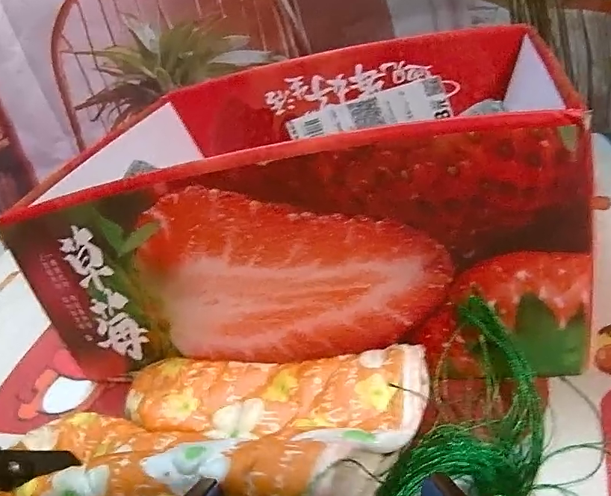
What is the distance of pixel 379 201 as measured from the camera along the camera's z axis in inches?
8.92

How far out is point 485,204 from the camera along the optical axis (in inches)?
8.39

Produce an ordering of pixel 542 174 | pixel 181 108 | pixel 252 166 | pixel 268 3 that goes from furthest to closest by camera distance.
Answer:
pixel 268 3 > pixel 181 108 > pixel 252 166 > pixel 542 174

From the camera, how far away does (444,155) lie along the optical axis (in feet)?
0.682

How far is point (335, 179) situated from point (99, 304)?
0.165 m

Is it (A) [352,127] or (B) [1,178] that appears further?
(B) [1,178]

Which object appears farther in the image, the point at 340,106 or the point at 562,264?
the point at 340,106

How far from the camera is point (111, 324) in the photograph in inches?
12.42

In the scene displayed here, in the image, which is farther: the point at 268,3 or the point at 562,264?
the point at 268,3

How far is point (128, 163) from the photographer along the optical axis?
0.417 m

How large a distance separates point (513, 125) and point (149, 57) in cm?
69.6

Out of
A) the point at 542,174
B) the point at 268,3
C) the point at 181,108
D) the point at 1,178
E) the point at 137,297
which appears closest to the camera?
the point at 542,174

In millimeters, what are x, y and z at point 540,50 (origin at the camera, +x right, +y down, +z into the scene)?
(135, -123, 297)

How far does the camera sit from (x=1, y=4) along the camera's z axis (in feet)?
2.534

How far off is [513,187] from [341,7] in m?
0.538

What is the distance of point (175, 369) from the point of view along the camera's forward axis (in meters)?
0.292

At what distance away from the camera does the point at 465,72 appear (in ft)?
1.317

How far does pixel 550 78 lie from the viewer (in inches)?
10.15

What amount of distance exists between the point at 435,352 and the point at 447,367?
0.010 meters

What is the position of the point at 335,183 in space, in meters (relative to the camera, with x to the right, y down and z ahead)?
(0.012, -0.027, 0.228)

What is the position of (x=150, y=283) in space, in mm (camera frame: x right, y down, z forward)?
(-82, 17, 289)

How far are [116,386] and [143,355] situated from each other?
1.65 inches
